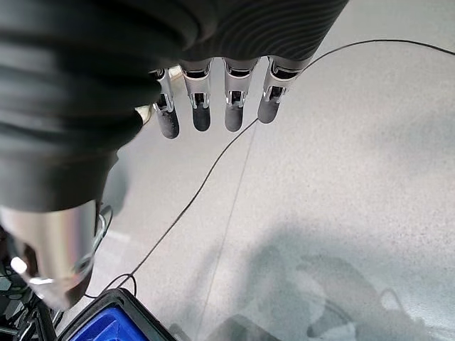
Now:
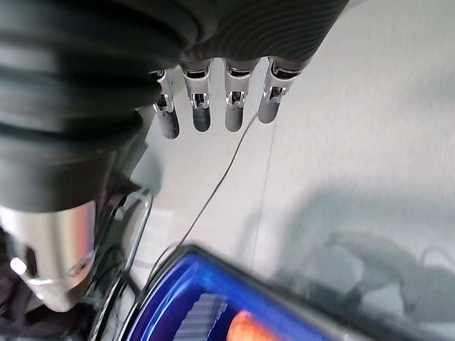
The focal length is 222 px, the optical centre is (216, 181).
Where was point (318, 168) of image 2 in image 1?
[283, 206]
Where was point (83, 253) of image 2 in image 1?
on the gripper
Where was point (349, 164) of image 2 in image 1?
[312, 205]
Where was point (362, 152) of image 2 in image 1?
[324, 195]
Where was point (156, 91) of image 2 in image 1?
on the gripper
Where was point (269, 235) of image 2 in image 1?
[228, 273]
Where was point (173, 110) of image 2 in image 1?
on the gripper
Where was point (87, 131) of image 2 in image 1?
on the gripper
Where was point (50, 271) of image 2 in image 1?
on the gripper
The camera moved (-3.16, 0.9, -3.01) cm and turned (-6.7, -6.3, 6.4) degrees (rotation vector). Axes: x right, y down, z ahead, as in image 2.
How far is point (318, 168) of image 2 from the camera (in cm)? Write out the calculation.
In image 1: (283, 206)
Lens distortion: small
Corrected for the turn = (283, 206) rotated by (6.7, 6.3, -6.4) degrees = (311, 171)
Shift in x = 311 - 318 = -7 px, too small to triangulate
Depth by eye ≈ 57.9 cm
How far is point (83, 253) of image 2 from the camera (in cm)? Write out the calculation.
In image 1: it moves with the camera, so can't triangulate
Depth by eye ≈ 7.1 cm
